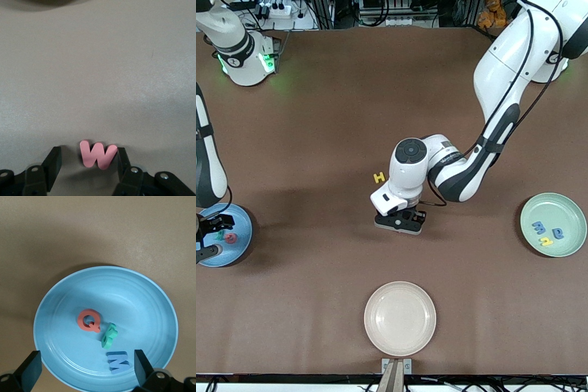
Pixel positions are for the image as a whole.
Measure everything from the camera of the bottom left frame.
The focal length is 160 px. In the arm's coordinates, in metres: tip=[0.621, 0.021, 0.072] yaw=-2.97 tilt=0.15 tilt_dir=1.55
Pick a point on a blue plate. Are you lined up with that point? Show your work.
Blue plate: at (150, 302)
Spot straight below the gripper: (91, 324)
Gap right in the picture ≈ 0.082 m
Gap up in the picture ≈ 0.033 m
Picture right, in the arm's axes = (cos(yaw), sin(yaw)) = (cos(-2.97), sin(-2.97)) = (-0.985, -0.171)
Picture up, in the arm's axes = (-sin(yaw), cos(yaw)) = (0.171, -0.985)
Move = gap right * picture right + gap up * picture up = 0.082 * (-0.985, -0.171) + 0.033 * (0.171, -0.985) = (-0.075, -0.047) m
Goal = tip + move = (0.621, 0.021) + (-0.075, -0.047) = (0.546, -0.026) m
Length of the move = sqrt((-0.075)^2 + (-0.047)^2) = 0.089 m
Lined up (within 0.02 m)? 0.089 >= 0.02, so no
